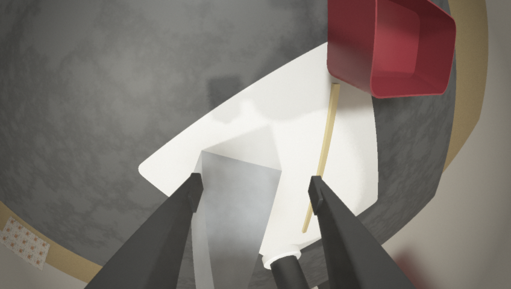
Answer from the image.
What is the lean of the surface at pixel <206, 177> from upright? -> 0°
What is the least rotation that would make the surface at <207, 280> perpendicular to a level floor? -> 0°
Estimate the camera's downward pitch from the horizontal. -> 54°
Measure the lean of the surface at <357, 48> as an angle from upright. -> 0°
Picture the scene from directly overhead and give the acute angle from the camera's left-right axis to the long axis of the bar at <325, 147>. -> 88°
